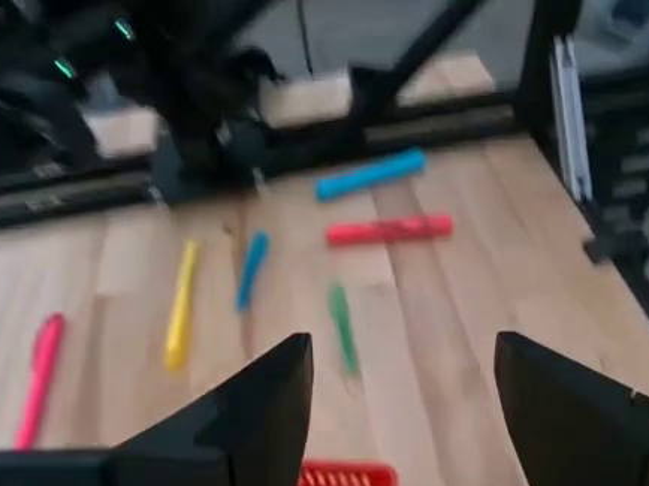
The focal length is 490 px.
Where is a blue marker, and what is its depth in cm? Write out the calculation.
Location: (408, 162)
Edge pixels: (316, 193), (423, 158)
Size in pixels = sqrt((423 - 316)^2 + (193 - 158)^2) = 113 px
Physical size: about 12.0 cm
Distance from the camera = focal length * physical size / size in pixels = 490 * 12.0 / 113 = 52.0 cm
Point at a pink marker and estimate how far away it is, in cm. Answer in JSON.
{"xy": [53, 328], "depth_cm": 42.4}
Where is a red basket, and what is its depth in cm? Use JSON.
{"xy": [338, 485], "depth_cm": 30.4}
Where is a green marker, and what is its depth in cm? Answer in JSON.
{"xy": [338, 296], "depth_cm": 43.1}
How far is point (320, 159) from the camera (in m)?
0.530
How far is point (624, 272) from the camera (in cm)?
42.8
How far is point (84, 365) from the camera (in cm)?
40.8
